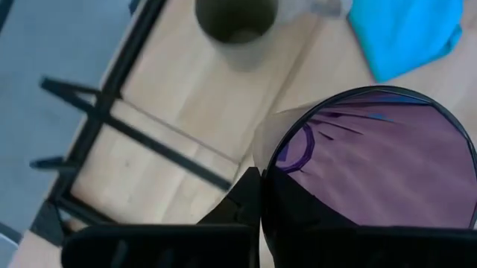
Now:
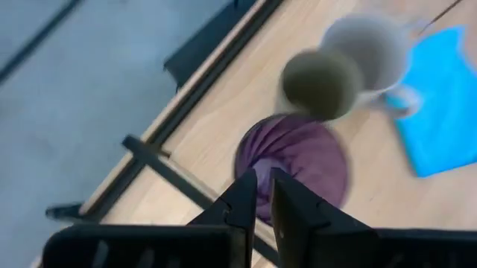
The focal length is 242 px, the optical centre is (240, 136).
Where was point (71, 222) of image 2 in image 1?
[55, 171]
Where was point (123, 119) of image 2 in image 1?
hidden
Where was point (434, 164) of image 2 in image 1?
[393, 66]
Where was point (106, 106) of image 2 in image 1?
[93, 66]
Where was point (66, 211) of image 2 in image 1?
[49, 162]
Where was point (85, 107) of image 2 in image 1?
[73, 70]
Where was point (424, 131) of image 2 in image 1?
[383, 31]
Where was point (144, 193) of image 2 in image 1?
[113, 137]
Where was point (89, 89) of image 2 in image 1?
[72, 51]
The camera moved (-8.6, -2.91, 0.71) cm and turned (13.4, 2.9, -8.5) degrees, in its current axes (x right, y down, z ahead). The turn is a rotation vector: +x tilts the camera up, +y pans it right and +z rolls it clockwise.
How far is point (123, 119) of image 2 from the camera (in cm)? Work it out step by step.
Match in image 1: hidden, so can't triangulate
Depth by eye ≈ 127.9 cm
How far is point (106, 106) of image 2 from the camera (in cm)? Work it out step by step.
Match in image 1: (93, 66)
Lens distortion: small
Without the rotation = (93, 66) rotated by (-13.4, -2.9, 8.5) degrees = (91, 102)
Disparity in x = 91 - 106 = -15 px
Pixels from centre = 91 - 240 = -149 px
Depth = (focal length × move right - pixels from centre × move ahead) / disparity = (242 × (-8.6) - (-149) × 0.71) / (-15) = (-2081.2 - (-105.79)) / (-15) = -1975.41 / (-15) = 131.7 cm
